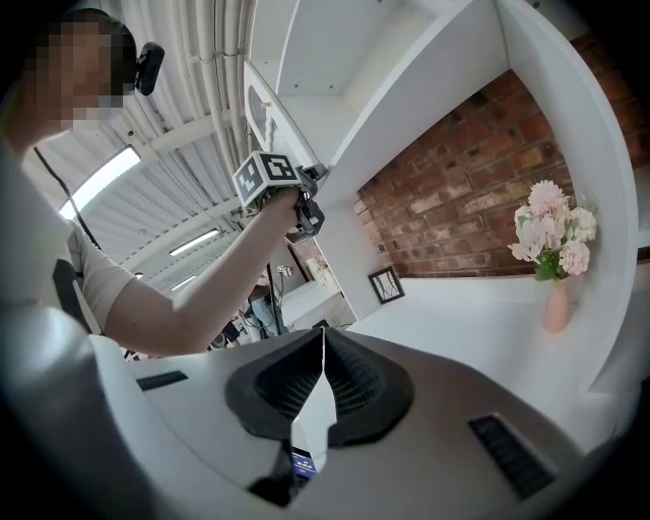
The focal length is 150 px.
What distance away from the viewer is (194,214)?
2535mm

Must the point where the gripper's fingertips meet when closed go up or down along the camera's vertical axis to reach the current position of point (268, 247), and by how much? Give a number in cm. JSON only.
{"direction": "up", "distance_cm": 6.8}

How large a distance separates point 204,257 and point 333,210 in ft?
14.87

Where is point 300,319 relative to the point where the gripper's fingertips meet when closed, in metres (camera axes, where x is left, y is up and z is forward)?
(0.185, -0.423, 1.007)

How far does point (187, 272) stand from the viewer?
11.306 feet

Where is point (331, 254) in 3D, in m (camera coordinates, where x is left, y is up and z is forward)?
(-0.026, 0.010, 0.624)

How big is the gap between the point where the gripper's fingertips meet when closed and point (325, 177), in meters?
0.35

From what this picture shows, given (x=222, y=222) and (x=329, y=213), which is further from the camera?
(x=222, y=222)

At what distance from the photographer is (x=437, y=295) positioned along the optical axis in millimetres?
479

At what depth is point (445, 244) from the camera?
45.5 cm

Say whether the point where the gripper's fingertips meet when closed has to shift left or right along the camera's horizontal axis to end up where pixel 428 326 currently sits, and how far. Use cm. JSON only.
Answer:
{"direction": "right", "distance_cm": 33.0}

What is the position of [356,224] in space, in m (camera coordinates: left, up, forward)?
(-0.143, 0.145, 0.678)

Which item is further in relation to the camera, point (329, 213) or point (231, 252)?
point (329, 213)

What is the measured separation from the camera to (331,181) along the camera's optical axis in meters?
0.38

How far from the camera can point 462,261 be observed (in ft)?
1.38

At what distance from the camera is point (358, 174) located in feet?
1.39

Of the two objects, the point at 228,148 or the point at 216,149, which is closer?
the point at 228,148

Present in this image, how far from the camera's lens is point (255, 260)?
218 mm

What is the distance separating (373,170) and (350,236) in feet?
0.95

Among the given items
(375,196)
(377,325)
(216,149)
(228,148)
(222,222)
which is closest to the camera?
(377,325)

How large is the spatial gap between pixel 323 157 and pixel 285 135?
14.8cm

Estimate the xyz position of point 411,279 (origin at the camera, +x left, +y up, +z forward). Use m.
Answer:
(-0.350, -0.092, 0.570)

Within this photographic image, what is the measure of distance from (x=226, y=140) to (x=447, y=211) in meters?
1.92

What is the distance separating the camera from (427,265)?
56.3cm

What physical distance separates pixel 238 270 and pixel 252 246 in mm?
41

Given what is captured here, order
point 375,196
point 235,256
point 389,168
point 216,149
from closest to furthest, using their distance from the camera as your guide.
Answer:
point 235,256 < point 389,168 < point 375,196 < point 216,149

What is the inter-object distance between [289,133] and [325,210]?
33.8 centimetres
